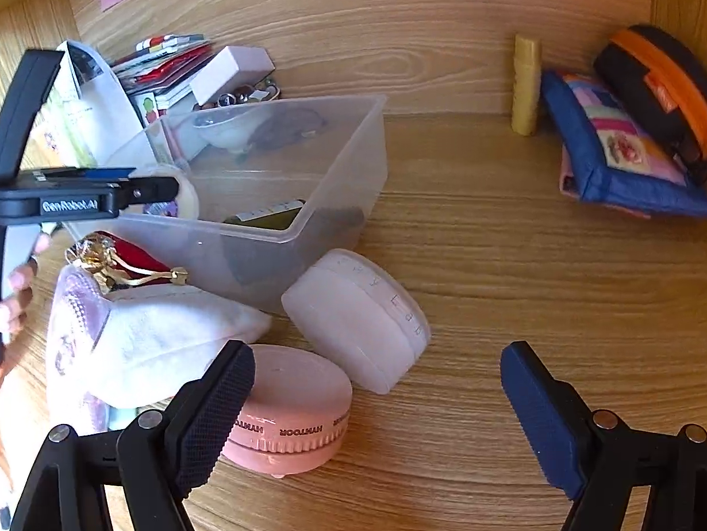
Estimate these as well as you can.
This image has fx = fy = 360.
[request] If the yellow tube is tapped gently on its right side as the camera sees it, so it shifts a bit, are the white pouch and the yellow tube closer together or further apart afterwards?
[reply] closer together
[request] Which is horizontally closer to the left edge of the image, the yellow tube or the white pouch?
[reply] the white pouch
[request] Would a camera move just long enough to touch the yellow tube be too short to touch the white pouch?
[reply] no
